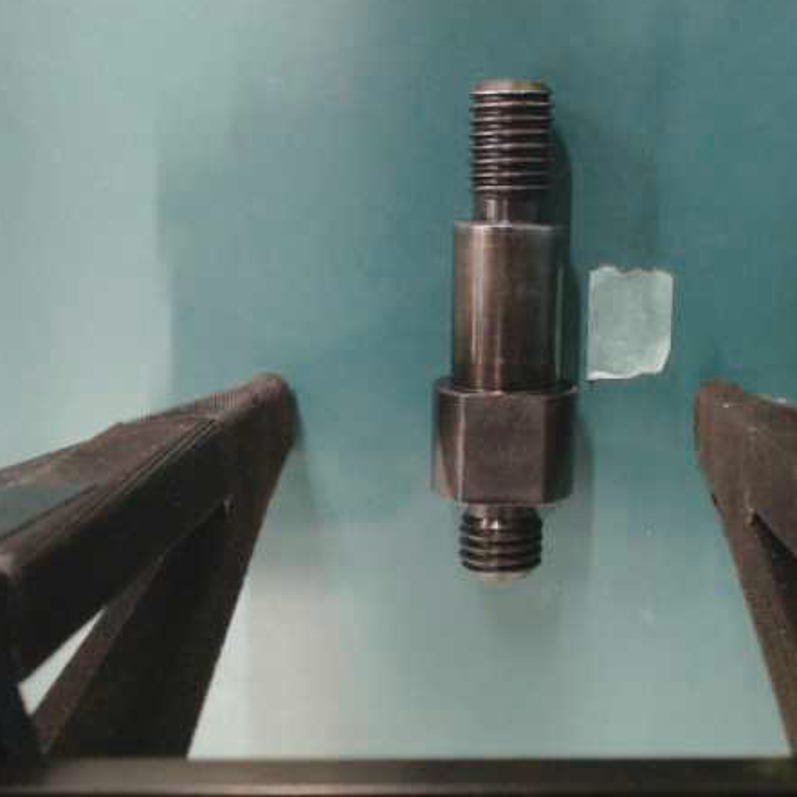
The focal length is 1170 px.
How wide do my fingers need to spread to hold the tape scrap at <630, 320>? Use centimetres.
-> 1.2 centimetres.
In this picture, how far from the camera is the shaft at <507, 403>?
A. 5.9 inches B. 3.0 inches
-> A.
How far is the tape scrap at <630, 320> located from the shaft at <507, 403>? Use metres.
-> 0.025 metres.
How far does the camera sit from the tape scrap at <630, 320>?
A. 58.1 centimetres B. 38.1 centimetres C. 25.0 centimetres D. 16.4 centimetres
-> D.
